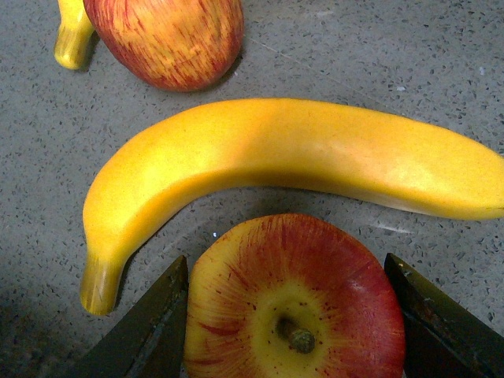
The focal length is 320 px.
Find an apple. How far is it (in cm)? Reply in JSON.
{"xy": [291, 299], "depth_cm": 8.0}
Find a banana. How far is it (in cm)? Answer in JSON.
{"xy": [75, 29], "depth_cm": 19.1}
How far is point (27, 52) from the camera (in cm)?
22.0
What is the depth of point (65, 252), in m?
0.17
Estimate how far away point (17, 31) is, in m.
0.23
